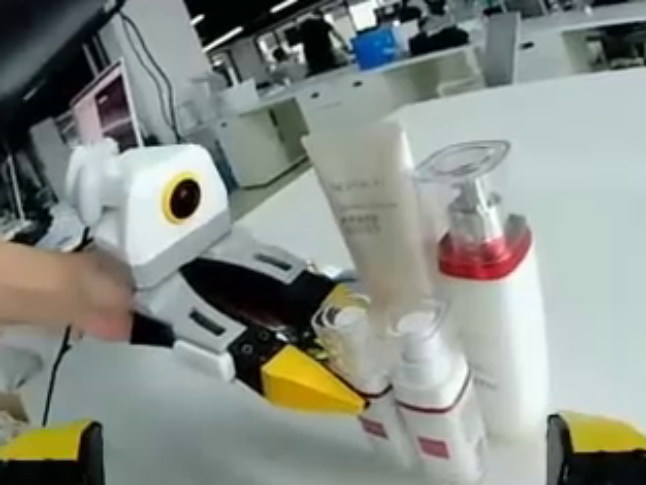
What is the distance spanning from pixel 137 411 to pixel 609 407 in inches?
15.86

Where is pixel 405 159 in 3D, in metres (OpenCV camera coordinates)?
(0.036, -0.036, 0.186)

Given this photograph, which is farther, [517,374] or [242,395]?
[242,395]

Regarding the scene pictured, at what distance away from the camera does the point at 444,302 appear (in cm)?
16.9

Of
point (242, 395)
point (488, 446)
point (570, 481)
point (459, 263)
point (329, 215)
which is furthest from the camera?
point (329, 215)

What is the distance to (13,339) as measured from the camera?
1.385 meters

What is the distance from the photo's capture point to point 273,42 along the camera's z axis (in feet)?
16.687

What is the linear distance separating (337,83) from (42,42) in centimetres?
241.4

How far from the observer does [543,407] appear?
21.6 cm

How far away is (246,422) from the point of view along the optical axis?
1.062 ft

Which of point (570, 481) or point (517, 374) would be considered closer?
point (570, 481)

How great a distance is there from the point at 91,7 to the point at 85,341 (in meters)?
0.527

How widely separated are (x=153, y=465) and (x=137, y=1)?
5.047 m

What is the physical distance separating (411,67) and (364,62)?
0.351 metres

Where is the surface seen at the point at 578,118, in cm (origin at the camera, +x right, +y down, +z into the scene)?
(43.1, -20.6, 62.3)

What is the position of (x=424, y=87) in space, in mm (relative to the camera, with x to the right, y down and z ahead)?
(683, -1043, 2764)

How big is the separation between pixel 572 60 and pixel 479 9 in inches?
130.09

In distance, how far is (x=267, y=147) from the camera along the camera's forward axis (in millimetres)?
3925

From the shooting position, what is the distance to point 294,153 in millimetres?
4118

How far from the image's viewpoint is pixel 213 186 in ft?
0.781

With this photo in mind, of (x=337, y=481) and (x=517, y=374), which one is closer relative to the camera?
(x=517, y=374)

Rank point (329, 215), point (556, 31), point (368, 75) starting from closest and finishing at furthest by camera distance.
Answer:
point (329, 215), point (556, 31), point (368, 75)

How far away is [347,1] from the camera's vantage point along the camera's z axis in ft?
16.506
